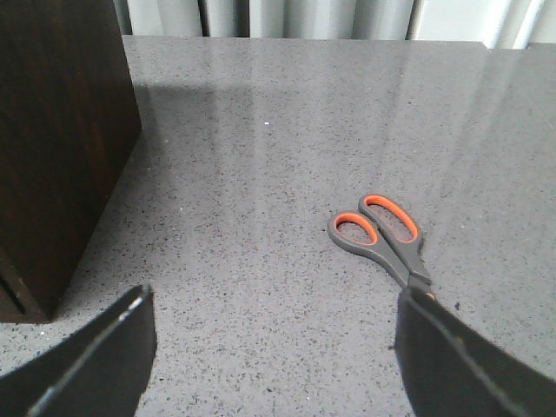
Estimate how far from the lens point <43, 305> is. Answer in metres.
Maybe 0.300 metres.

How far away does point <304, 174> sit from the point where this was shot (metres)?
Around 0.443 metres.

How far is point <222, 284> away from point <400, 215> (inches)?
Around 6.8 inches, point to point.

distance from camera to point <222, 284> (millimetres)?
I'd say 341 millimetres.

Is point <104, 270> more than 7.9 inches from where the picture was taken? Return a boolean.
true

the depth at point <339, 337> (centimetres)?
Point <339, 337> sits about 31.1 centimetres away.

